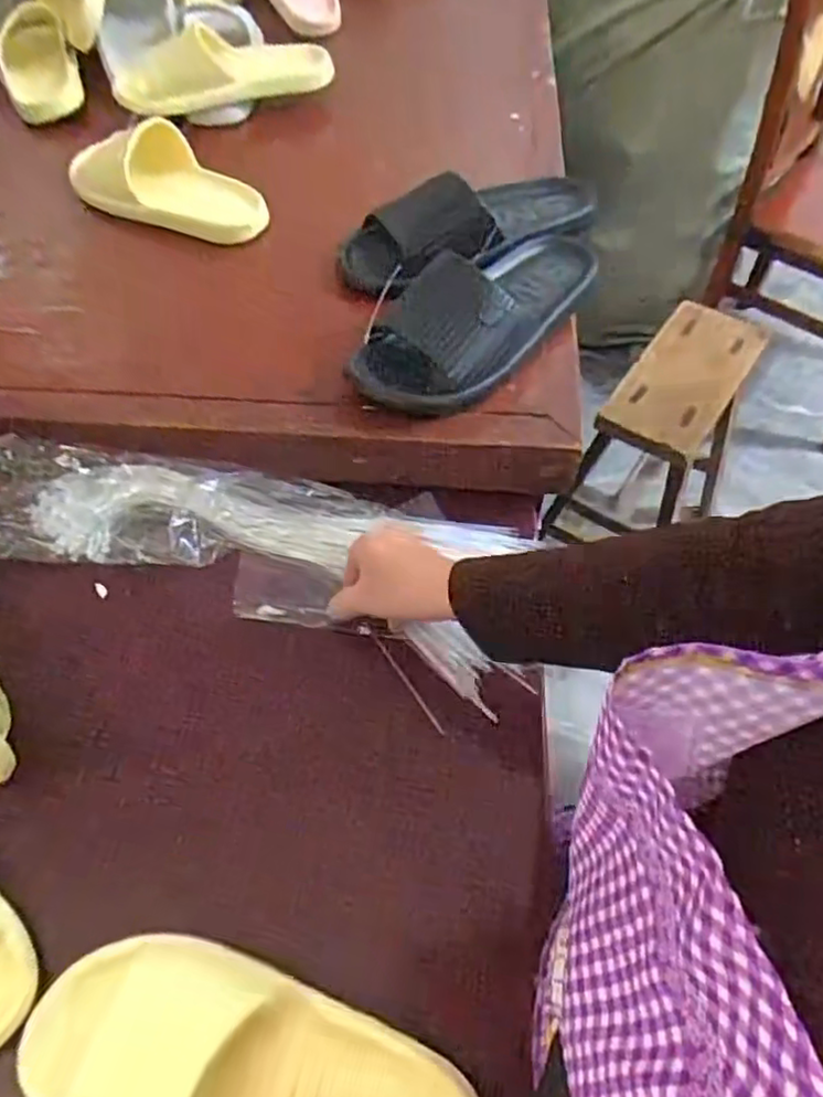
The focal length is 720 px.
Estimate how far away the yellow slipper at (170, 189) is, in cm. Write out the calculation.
Edge pixels: (69, 165), (270, 221)
Actual size across the view ≈ 21.8 cm
Apparent size = √((270 − 69)² + (221 − 165)²) = 209 px
Depth = focal length × actual size / apparent size = 720 × 21.8 / 209 = 75.1 cm
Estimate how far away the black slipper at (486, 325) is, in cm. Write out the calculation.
Edge pixels: (381, 406), (554, 235)
Actual size across the view ≈ 21.4 cm
Apparent size = √((554 − 381)² + (406 − 235)²) = 243 px
Depth = focal length × actual size / apparent size = 720 × 21.4 / 243 = 63.4 cm
